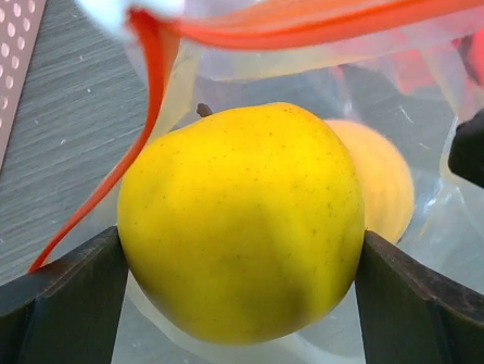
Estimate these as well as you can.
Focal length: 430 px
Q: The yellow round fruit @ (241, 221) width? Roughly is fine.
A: ~0.07 m
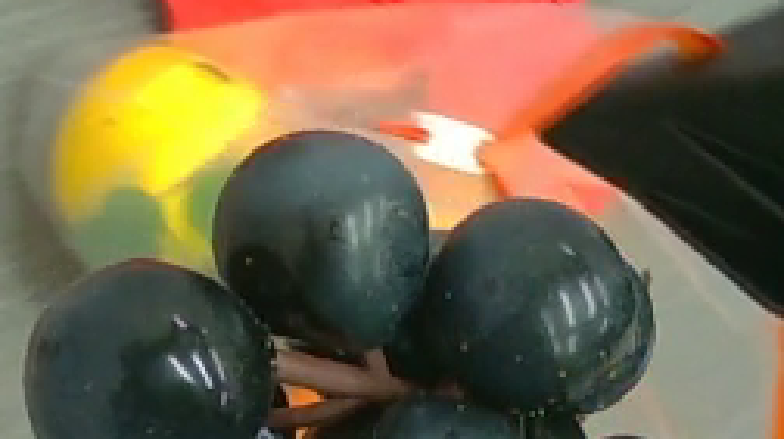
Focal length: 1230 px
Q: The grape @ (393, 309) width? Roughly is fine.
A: ~0.02 m
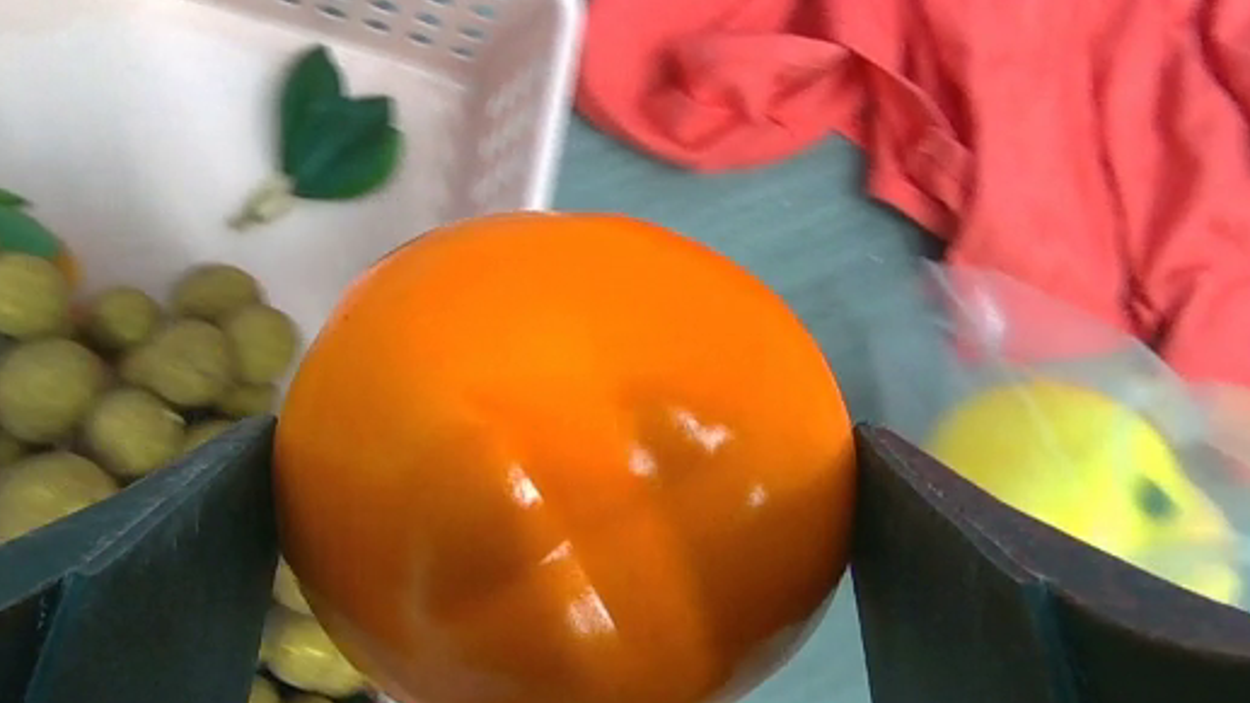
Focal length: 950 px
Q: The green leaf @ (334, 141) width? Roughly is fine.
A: ~0.04 m
